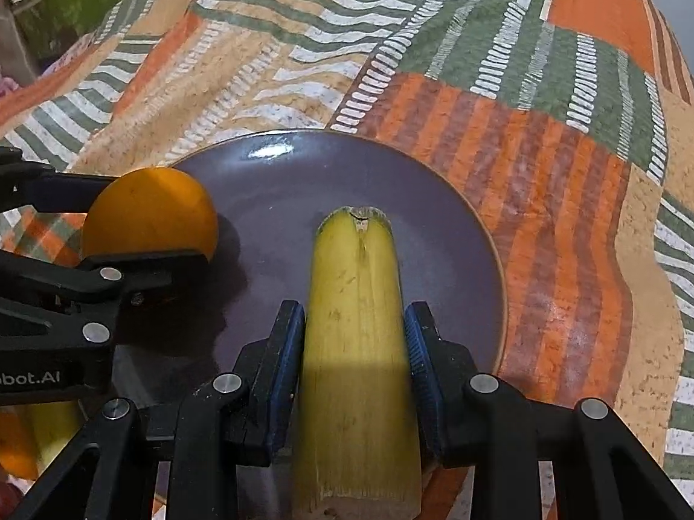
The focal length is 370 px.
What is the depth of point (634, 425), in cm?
10.3
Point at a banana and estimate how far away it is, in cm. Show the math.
Position in the image: (356, 337)
Endpoints: (300, 369), (410, 367)
Span in the image = sqrt((410 - 300)^2 + (369 - 367)^2) = 110 px
Actual span ≈ 3.0 cm
Distance from the camera = focal length * actual span / span in the image = 370 * 3.0 / 110 = 10.1 cm
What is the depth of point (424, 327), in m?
0.101
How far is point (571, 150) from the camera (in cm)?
19.4
